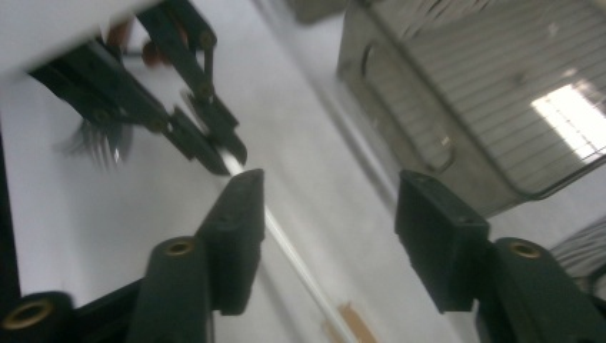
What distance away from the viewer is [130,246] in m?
0.192

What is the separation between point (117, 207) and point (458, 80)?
0.869 ft

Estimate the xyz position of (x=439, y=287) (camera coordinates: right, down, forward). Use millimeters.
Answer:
(33, 28, 74)

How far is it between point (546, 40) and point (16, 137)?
1.389 ft

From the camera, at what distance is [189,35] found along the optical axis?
0.129 metres

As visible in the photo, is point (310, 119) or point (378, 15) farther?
point (310, 119)

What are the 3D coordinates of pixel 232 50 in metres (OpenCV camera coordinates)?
(-0.058, -0.099, 0.255)

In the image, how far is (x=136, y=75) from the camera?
0.797 ft

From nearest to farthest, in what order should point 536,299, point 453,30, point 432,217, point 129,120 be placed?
point 536,299 → point 432,217 → point 129,120 → point 453,30

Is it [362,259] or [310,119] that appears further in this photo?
[310,119]

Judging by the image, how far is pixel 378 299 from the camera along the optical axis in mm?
183

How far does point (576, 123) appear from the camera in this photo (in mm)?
231

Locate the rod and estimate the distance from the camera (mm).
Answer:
(286, 250), 193 mm

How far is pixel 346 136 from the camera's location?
0.225 metres

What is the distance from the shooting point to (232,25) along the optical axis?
0.872 feet

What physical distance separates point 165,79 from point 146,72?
1.7cm

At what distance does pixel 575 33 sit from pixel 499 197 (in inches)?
9.13

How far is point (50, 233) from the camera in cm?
19.4
